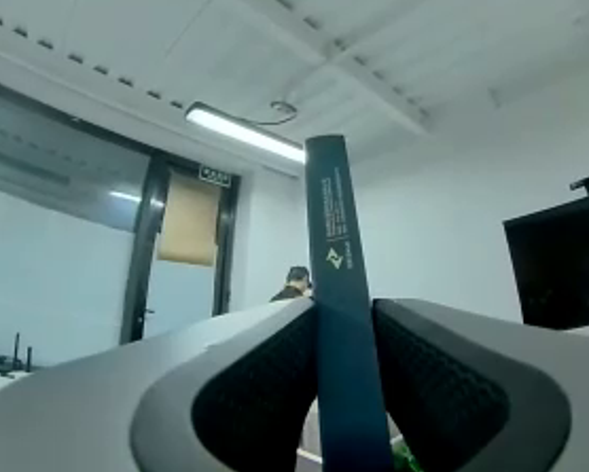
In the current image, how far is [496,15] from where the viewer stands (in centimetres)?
159.7

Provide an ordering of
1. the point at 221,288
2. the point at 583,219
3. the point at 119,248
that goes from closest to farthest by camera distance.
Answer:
the point at 583,219 < the point at 119,248 < the point at 221,288

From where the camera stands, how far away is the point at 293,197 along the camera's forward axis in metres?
3.940

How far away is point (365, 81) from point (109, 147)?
247.1 cm

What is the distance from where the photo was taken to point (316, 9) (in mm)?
1692

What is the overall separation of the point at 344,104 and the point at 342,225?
290.0 cm

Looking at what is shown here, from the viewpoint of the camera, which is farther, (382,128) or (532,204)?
(382,128)

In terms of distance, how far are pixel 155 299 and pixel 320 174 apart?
3283 millimetres

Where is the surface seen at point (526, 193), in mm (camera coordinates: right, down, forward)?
(1953, -254, 2292)

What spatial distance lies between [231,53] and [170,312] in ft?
7.908

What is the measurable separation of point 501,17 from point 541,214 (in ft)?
4.827

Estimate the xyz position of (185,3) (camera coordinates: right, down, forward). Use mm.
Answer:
(-764, -1420, 1656)

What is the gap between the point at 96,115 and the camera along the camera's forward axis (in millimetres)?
2640

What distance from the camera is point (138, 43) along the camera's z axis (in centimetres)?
203.2

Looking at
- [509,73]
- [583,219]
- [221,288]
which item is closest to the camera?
[583,219]

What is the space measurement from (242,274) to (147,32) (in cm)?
238.8

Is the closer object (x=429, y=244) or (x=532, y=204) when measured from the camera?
(x=532, y=204)

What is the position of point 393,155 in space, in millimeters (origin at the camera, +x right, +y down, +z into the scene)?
(1103, -877, 3396)

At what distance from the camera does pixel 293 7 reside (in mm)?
1688

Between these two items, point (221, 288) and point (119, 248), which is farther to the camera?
point (221, 288)

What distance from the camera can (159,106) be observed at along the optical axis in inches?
109.37

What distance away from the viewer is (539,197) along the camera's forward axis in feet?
7.251

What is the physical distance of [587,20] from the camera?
4.755 feet
